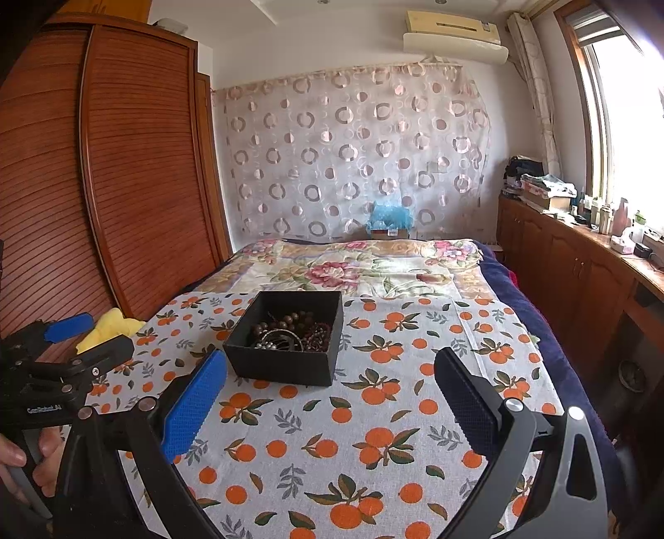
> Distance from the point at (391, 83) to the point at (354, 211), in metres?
Approx. 1.168 m.
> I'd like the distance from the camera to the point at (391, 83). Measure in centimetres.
Approx. 155.3 cm.
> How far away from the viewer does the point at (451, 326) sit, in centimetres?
Approx. 35.1 cm.
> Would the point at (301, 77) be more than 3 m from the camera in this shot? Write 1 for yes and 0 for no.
0
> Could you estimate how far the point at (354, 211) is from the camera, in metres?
Approx. 2.118 m.
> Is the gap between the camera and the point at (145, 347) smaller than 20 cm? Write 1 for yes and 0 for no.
0
